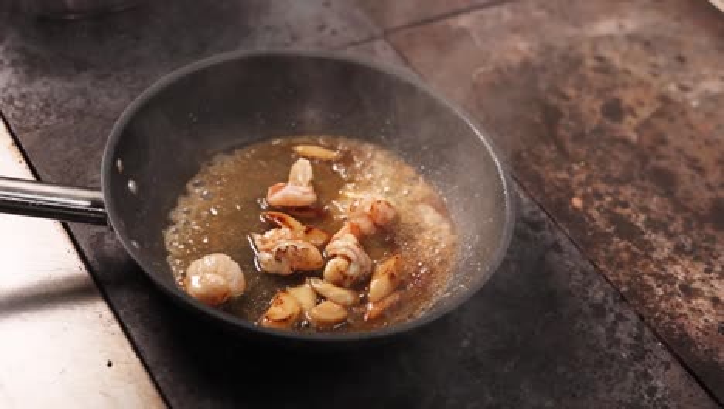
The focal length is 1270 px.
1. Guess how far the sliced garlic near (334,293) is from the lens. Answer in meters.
0.811 meters
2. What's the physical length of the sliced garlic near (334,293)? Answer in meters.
0.033 meters
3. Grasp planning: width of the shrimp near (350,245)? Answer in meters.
0.028 meters
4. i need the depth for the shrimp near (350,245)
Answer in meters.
0.819 meters
